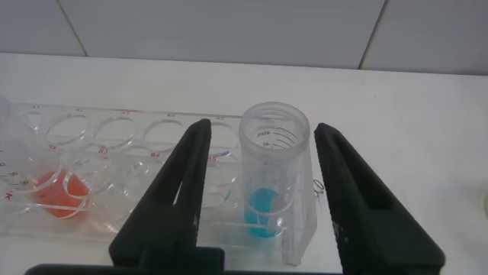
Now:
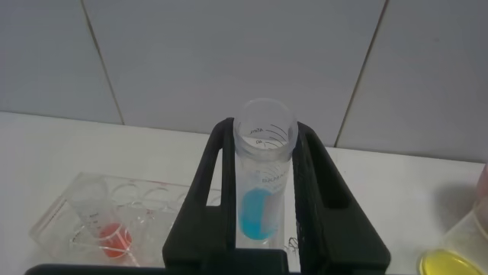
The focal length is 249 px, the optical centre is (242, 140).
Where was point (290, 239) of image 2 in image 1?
[312, 181]
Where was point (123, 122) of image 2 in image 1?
[85, 54]
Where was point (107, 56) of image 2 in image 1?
out of view
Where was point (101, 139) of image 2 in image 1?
[59, 75]
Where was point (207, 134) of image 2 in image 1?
[193, 62]
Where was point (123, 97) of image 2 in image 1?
[77, 14]
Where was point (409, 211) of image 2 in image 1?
[465, 140]
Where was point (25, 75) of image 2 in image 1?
out of view
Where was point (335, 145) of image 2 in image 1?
[359, 67]
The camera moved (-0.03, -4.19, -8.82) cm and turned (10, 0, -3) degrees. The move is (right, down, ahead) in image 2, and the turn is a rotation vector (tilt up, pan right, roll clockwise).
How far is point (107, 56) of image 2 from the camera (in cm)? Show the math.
In image 1: out of view, so can't triangulate
Depth ≈ 38.4 cm
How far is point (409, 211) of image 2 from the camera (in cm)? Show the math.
In image 1: (465, 140)
Lens distortion: small
Without the rotation = (465, 140) rotated by (-10, 0, 3) degrees = (468, 196)
Disparity in x = 468 - 409 = 59 px
Pixels from centre = 468 - 242 = 226 px
Depth = (focal length × move right - pixels from centre × move ahead) / disparity = (249 × (-0.03) - 226 × (-8.82)) / 59 = (-7.47 - (-1993.32)) / 59 = 1985.85 / 59 = 33.7 cm
